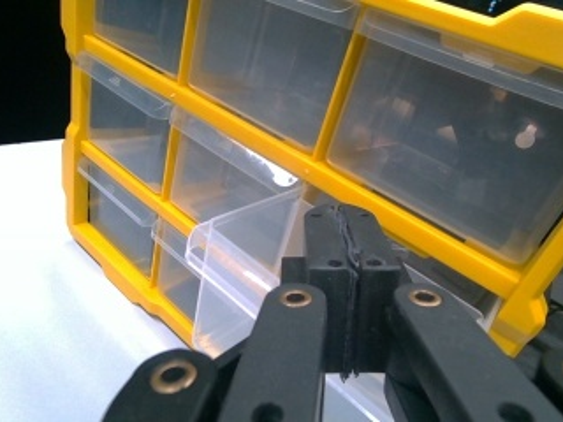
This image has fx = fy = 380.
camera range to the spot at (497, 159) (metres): 0.163
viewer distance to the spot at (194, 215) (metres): 0.301
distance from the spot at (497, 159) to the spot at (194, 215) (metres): 0.214
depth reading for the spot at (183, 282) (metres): 0.331
